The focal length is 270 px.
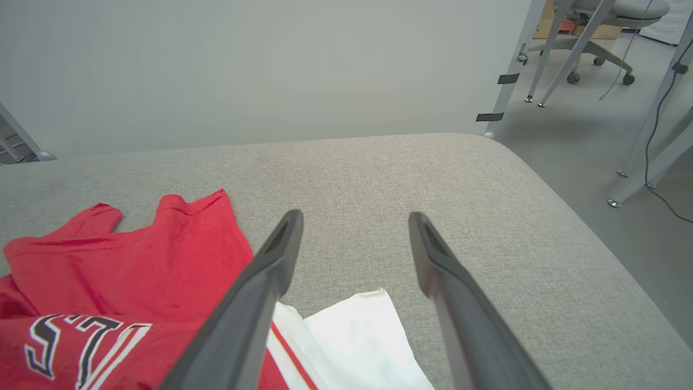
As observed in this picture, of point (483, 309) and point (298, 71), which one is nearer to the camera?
point (483, 309)

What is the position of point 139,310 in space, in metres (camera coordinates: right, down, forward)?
(-0.171, 0.096, 0.214)

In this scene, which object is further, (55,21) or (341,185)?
(55,21)

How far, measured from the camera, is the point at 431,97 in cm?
62.2

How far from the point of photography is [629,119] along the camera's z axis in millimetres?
1352

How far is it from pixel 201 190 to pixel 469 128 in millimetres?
632

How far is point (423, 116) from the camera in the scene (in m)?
0.654

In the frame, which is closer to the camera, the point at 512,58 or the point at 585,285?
the point at 585,285

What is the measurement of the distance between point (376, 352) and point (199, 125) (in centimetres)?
65.1

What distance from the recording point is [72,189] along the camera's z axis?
1.138 ft

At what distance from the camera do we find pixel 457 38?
1.763ft

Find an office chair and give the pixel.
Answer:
[632,10]

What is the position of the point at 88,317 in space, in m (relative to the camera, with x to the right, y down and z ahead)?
(-0.192, 0.092, 0.189)

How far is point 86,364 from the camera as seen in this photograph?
0.528 ft

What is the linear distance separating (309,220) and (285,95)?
1.337 ft

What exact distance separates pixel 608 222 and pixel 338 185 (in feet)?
3.293

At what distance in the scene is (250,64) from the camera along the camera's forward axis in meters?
0.551

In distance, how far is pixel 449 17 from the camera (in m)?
0.511
